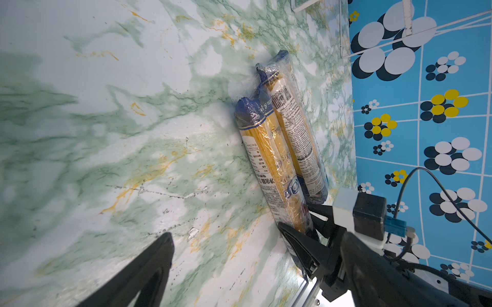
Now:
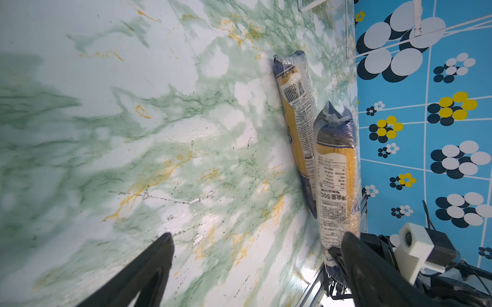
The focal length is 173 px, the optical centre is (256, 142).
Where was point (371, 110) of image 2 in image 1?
[366, 108]
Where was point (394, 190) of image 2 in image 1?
[389, 187]
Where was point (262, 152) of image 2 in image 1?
hidden
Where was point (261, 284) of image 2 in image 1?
[257, 277]
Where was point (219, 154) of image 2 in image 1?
[213, 150]
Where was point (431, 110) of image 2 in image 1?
[424, 107]
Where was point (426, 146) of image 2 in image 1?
[419, 143]
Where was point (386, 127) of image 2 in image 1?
[380, 124]
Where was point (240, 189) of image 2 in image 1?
[234, 185]
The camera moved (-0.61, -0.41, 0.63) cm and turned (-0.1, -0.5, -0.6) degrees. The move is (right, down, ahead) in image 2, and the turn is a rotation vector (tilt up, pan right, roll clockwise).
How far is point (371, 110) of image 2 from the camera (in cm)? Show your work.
In image 1: (366, 108)
Lens distortion: small
With the camera's turn undone = (366, 108) rotated by (0.1, 0.5, 0.6) degrees = (369, 109)
Disparity in x = 369 - 371 = -2 px, too small to triangulate
Depth by eye ≈ 63.4 cm
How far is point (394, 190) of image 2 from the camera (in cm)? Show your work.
In image 1: (389, 187)
Lens distortion: small
With the camera's turn undone = (389, 187) rotated by (0.1, 0.5, 0.6) degrees = (391, 188)
Disparity in x = 391 - 394 = -3 px, too small to triangulate
Depth by eye ≈ 62.6 cm
